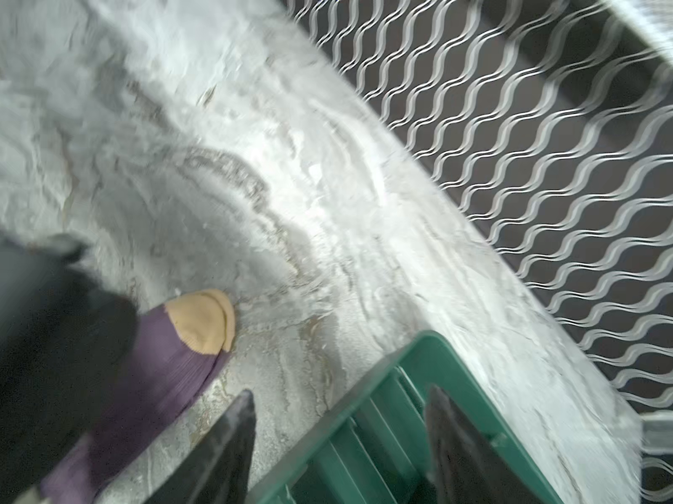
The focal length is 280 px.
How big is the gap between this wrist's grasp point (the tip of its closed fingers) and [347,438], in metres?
0.228

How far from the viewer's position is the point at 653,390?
1.582ft

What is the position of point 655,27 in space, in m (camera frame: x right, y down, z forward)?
(0.282, -0.185, 0.239)

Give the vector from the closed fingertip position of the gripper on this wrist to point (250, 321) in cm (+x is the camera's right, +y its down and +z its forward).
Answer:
(-9.2, 2.0, 20.6)

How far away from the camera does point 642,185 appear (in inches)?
15.18

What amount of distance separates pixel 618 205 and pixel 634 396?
347mm

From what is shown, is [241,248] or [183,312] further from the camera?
[241,248]

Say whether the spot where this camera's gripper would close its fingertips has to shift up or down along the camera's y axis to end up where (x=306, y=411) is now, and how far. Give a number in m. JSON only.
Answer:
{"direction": "down", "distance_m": 0.100}

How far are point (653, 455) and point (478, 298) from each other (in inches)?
15.77

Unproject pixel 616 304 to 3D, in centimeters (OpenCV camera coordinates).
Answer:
(46.9, 8.2, 46.4)

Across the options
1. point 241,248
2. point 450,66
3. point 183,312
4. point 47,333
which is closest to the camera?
point 47,333

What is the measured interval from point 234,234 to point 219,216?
27 millimetres

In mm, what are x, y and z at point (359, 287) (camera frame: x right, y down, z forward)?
(29, 44, 372)

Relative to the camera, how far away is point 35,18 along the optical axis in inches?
14.17

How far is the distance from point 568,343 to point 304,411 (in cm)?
48.7

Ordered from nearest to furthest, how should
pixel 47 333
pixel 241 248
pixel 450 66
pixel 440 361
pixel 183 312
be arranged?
pixel 47 333, pixel 183 312, pixel 440 361, pixel 241 248, pixel 450 66

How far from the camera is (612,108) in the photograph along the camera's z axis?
1.222 feet

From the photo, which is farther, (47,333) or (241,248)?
(241,248)

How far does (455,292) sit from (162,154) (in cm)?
43.9

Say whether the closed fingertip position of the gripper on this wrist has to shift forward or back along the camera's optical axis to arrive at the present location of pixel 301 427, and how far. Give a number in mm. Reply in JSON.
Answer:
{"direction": "forward", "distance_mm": 182}

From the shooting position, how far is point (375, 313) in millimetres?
364

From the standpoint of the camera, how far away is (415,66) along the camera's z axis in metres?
0.514

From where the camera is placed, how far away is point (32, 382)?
0.274ft

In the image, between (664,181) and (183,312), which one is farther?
(664,181)

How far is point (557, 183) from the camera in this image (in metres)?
0.448

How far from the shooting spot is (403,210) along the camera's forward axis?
0.472 metres
